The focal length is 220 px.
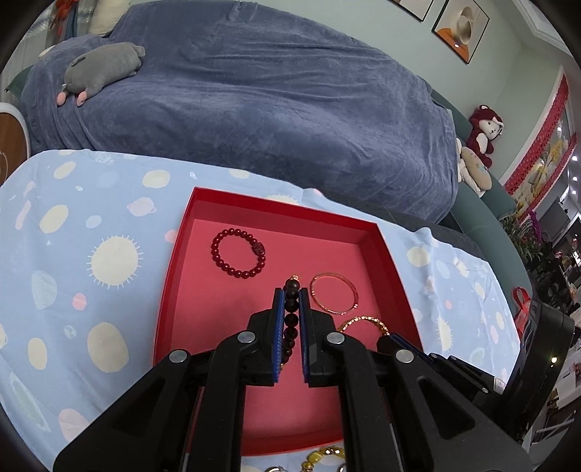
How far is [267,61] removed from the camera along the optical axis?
81.6cm

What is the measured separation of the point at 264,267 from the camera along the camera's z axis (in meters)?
0.247

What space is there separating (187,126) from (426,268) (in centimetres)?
75.2

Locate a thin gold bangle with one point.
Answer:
(335, 293)

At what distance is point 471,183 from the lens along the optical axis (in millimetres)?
1315

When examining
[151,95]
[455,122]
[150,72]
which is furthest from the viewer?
[455,122]

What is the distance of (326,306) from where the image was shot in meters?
0.240

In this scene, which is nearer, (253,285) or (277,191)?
(253,285)

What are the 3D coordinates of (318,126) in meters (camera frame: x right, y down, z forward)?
(0.104, -0.411, 0.765)

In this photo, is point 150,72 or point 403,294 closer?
point 403,294

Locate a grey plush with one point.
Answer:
[105,67]

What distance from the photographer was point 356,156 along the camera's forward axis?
0.802 meters

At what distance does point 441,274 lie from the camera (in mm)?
365

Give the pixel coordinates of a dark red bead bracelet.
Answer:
[238, 253]

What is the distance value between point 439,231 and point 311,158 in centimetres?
49.2

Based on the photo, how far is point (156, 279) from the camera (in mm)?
193

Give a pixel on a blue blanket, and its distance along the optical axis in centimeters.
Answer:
(272, 98), 80.9 centimeters

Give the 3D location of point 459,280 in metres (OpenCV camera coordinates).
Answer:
(0.365, 0.097, 0.376)

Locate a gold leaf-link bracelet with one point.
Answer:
[363,323]

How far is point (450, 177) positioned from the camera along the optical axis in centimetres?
103.5

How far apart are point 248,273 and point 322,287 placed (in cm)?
8.8

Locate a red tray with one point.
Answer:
[182, 261]

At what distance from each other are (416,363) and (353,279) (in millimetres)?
225
